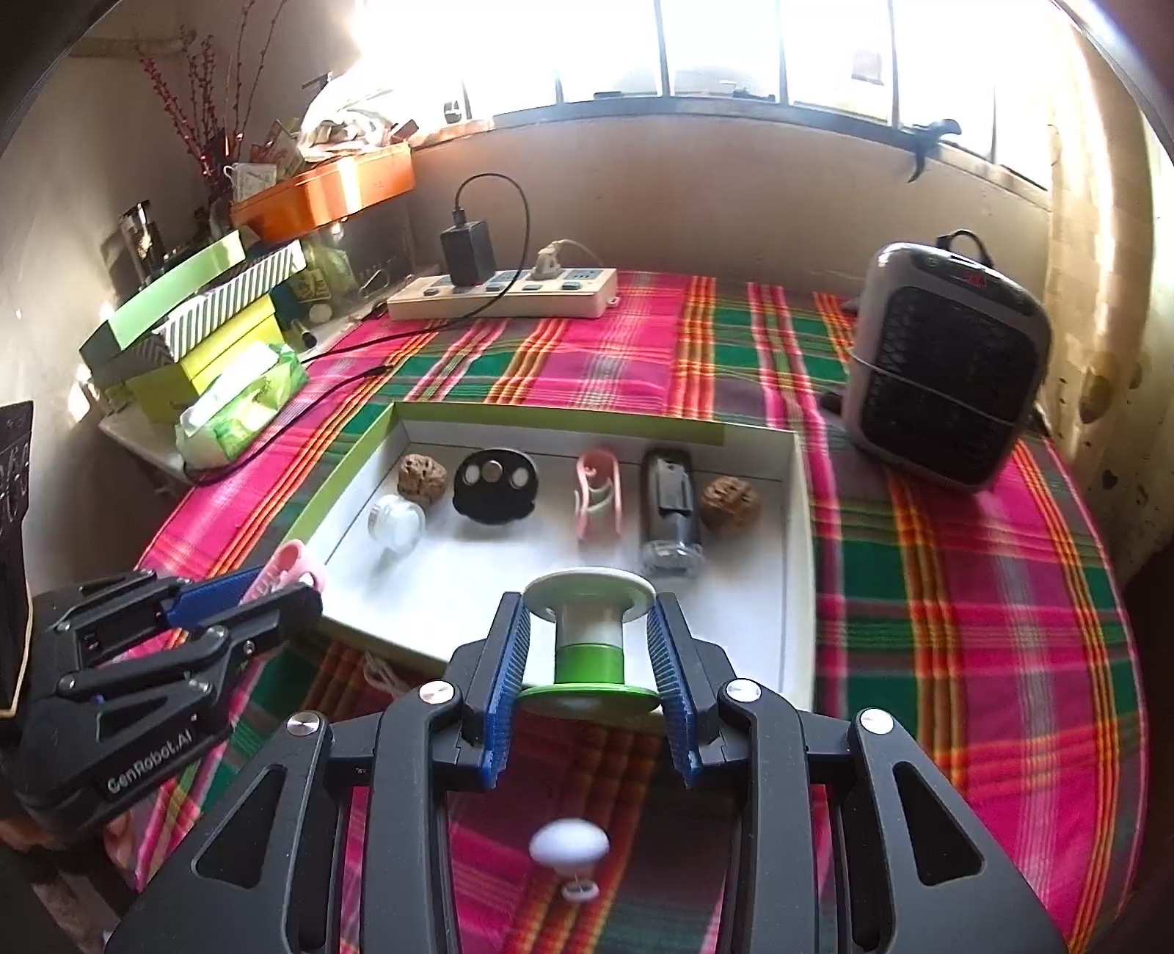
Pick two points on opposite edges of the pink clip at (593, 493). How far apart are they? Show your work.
True span: about 2.3 cm
Endpoints: (575, 494), (621, 493)
Span in pixels = sqrt((621 - 575)^2 + (494 - 493)^2) = 46 px
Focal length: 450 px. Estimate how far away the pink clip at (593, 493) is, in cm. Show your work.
Distance from the camera = focal length * true span / span in pixels = 450 * 2.3 / 46 = 22.5 cm
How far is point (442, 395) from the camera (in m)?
0.334
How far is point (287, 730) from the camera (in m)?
0.061
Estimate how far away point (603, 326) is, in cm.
38.8
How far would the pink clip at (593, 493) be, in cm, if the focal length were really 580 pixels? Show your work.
Distance from the camera = focal length * true span / span in pixels = 580 * 2.3 / 46 = 29.0 cm
